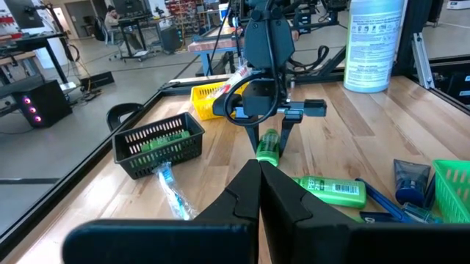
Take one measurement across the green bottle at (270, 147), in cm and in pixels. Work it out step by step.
Actual size ≈ 3.5 cm
Opposite edges: (258, 147), (278, 147)
Apparent size = 278 − 258 = 20 px
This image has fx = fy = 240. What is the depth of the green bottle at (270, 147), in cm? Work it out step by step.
Depth = focal length × actual size / apparent size = 240 × 3.5 / 20 = 42.0 cm
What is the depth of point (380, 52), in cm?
54.4
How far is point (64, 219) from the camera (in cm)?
35.6
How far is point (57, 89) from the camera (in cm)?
308.8
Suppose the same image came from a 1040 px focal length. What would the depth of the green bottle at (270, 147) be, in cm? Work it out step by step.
Depth = focal length × actual size / apparent size = 1040 × 3.5 / 20 = 182.0 cm
